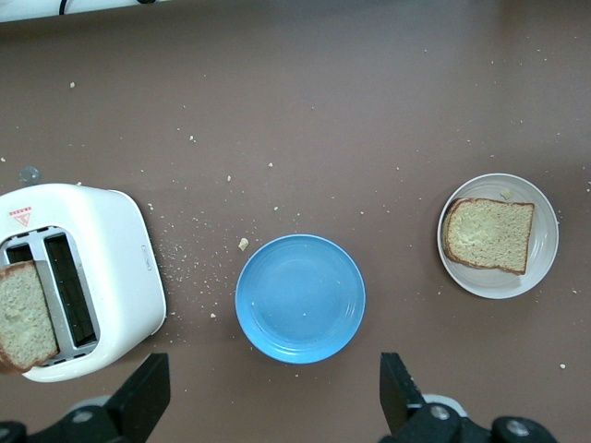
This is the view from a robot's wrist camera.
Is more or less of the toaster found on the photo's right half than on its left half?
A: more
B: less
B
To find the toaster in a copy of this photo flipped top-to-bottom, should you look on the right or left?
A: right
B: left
B
